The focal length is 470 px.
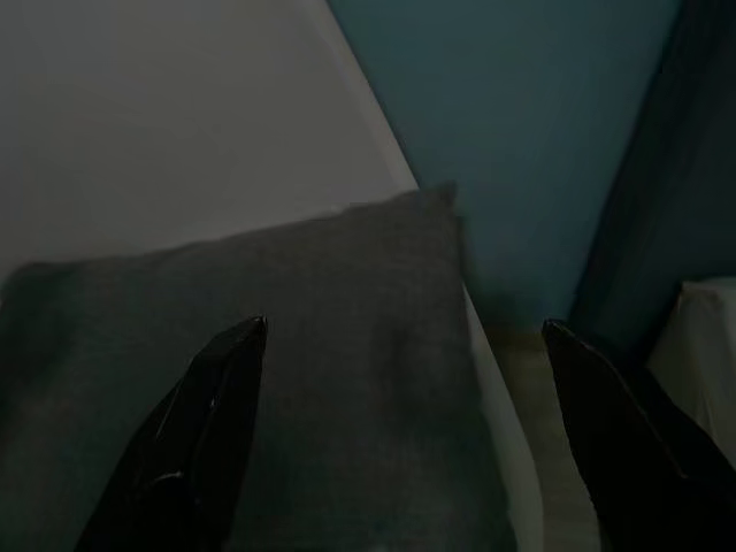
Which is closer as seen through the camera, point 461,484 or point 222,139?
point 461,484

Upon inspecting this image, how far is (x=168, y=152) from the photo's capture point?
0.375 meters

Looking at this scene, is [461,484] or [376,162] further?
[376,162]

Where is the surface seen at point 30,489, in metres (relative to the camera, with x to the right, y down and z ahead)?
(-0.220, 0.143, 0.301)

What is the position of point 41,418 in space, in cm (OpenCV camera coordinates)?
(-22.3, 10.1, 31.5)

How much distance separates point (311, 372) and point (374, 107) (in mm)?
216

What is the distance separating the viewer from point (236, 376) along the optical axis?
8.7cm

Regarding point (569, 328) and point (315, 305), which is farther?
point (315, 305)

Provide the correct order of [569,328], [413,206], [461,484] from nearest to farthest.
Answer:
[569,328] < [461,484] < [413,206]

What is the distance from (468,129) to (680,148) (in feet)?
0.572

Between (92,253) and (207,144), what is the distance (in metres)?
0.147

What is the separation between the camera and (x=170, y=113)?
358 millimetres

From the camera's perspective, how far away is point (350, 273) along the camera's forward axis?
12.97 inches

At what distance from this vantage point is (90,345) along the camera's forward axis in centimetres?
33.1

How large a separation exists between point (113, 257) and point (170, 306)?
0.294 feet

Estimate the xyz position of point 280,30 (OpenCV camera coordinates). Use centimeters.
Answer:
(-6.3, -17.0, 32.9)

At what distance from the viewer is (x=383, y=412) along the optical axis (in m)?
0.287

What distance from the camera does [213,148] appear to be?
0.377 meters

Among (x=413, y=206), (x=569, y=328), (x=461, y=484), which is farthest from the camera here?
(x=413, y=206)

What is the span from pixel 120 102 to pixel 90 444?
0.805 feet

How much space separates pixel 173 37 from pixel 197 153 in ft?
0.283

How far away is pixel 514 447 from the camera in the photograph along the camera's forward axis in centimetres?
32.0

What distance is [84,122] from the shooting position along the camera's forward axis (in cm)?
35.4
